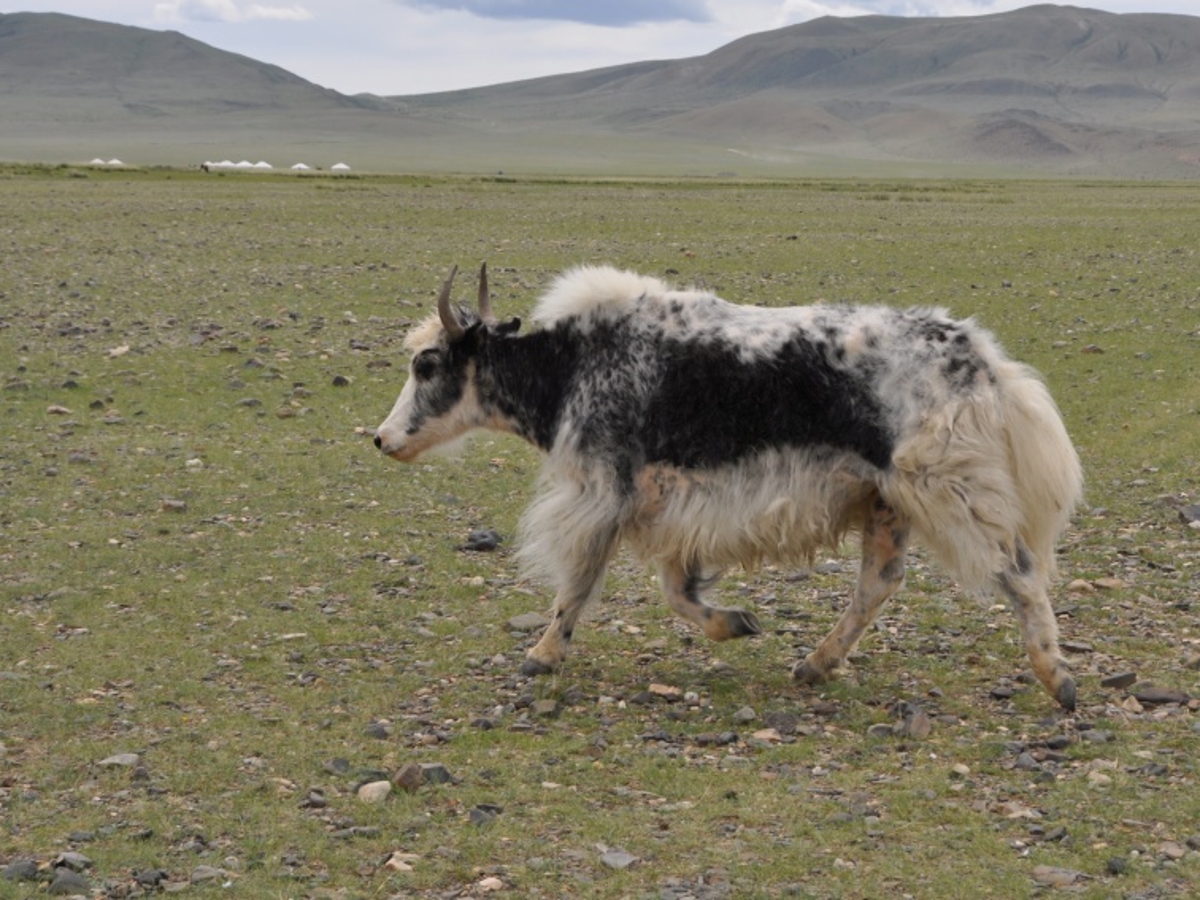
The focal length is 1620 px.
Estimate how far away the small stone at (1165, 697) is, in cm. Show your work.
Endpoints: (1133, 695), (1189, 697)
True size ≈ 25.3 cm
Size in pixels = √((1189 - 1133)² + (697 - 695)²) = 56 px
Distance = focal length · true size / size in pixels = 1620 · 25.3 / 56 = 731.9 cm
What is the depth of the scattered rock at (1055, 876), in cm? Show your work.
Endpoints: (1033, 869), (1086, 877)
True size ≈ 18.3 cm
Size in pixels = √((1086 - 1033)² + (877 - 869)²) = 54 px
Distance = focal length · true size / size in pixels = 1620 · 18.3 / 54 = 549.0 cm
